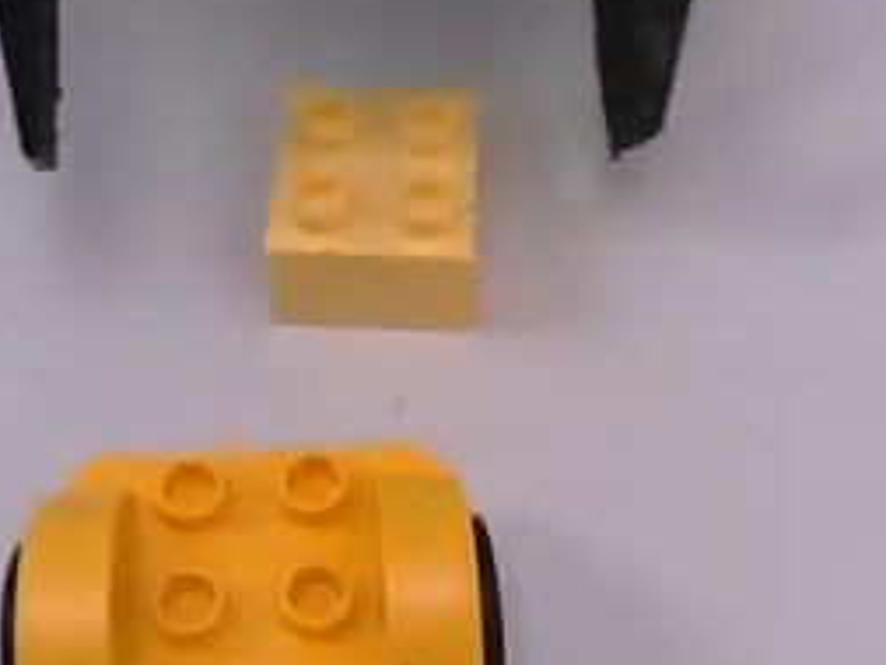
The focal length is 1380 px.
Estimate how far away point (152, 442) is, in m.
0.21
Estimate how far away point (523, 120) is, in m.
0.25
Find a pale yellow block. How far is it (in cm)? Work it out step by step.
Pixel: (369, 229)
Edge pixels: (371, 322), (379, 91)
Size in pixels = sqrt((379 - 371)^2 + (322 - 91)^2) = 231 px
Physical size: about 3.7 cm
Depth = focal length * physical size / size in pixels = 1380 * 3.7 / 231 = 22.1 cm
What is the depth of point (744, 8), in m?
0.26
